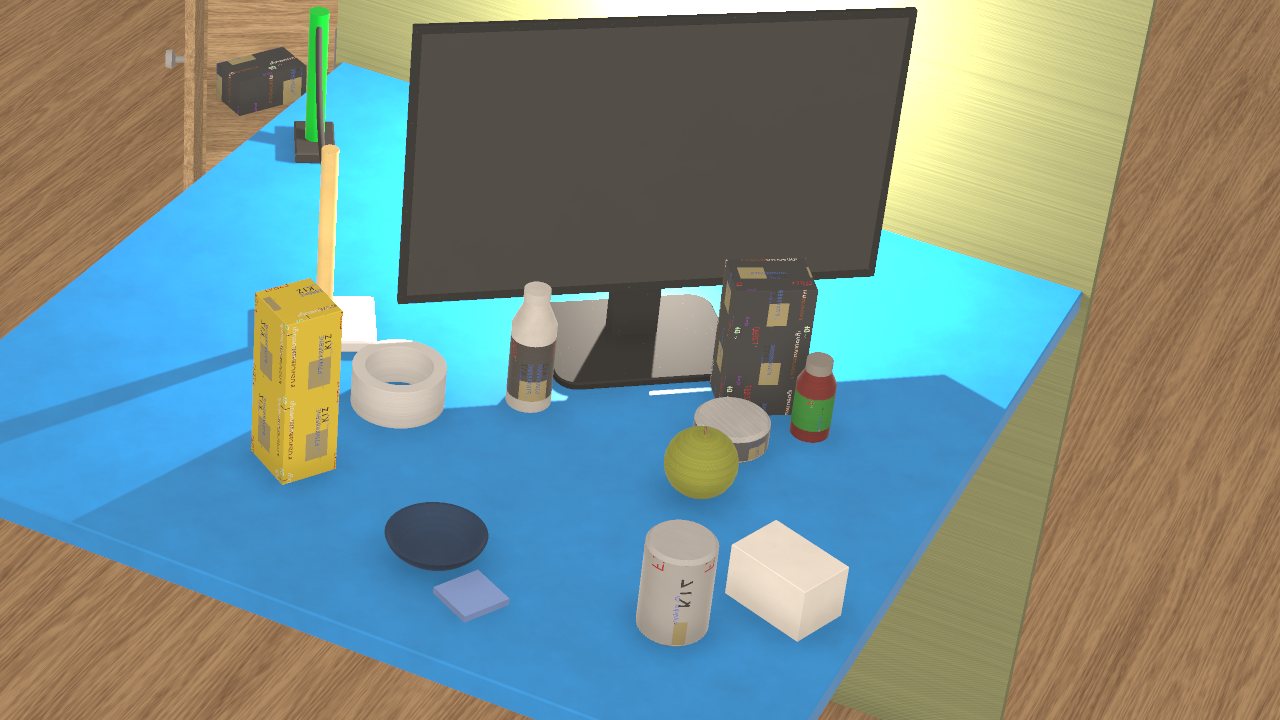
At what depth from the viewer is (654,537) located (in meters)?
2.922

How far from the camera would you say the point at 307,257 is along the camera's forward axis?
11.464ft

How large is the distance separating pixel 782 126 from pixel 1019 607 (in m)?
0.898

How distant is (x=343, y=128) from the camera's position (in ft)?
12.322

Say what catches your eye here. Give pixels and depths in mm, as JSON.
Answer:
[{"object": "can", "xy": [677, 582], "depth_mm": 2906}]

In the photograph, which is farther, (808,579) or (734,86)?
(734,86)

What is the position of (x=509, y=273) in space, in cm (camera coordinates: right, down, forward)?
(-14.7, -9.7, 330.1)

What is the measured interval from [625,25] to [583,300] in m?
0.418

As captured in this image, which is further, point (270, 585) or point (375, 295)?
point (375, 295)

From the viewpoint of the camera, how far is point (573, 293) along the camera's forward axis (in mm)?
3339

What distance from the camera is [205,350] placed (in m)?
3.313

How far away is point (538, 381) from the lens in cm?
325.0

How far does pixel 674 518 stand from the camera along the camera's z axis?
123.41 inches

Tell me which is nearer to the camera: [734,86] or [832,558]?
[832,558]

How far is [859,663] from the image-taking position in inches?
158.64

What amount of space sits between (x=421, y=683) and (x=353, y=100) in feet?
2.667

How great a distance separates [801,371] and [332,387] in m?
0.541

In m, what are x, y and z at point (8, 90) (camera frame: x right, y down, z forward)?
(-1.132, -0.483, 5.271)
